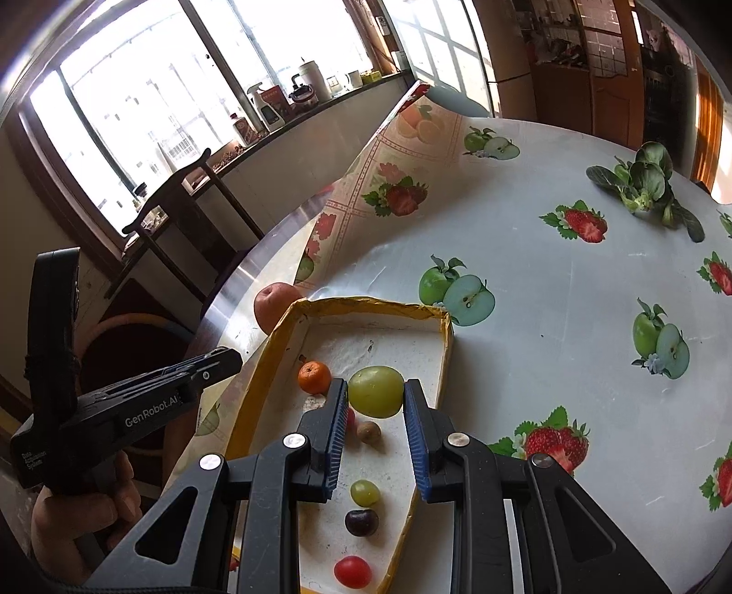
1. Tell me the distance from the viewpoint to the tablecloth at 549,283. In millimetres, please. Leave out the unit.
257
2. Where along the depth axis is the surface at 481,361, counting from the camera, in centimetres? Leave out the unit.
25.7
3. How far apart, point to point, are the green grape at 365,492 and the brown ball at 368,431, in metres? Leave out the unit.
0.056
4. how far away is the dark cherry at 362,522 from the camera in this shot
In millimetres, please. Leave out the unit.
183
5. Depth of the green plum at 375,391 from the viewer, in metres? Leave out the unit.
0.117
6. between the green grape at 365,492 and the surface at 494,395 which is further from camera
surface at 494,395
